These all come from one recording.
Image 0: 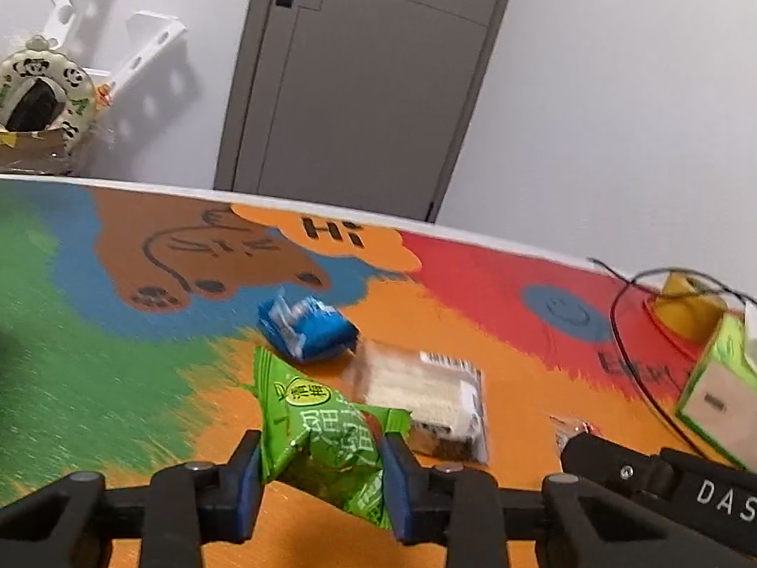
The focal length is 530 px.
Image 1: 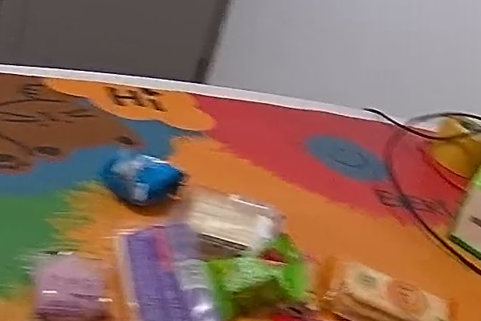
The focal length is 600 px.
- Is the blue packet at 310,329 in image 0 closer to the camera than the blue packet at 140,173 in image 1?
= yes
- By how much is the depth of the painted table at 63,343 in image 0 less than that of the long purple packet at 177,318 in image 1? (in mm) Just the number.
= 41
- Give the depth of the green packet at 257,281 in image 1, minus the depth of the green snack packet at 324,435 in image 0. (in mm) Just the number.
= 182
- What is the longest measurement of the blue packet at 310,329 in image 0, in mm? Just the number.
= 54
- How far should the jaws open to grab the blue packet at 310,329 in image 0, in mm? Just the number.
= 36
